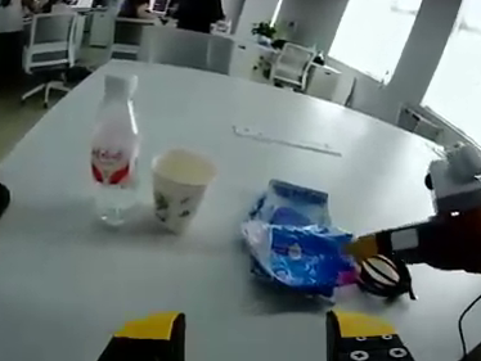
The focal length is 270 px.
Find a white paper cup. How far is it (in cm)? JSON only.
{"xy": [184, 172], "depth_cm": 31.6}
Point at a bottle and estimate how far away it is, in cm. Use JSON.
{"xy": [115, 140], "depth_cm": 23.2}
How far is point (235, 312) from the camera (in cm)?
25.6
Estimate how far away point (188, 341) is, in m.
0.216
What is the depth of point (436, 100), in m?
2.347
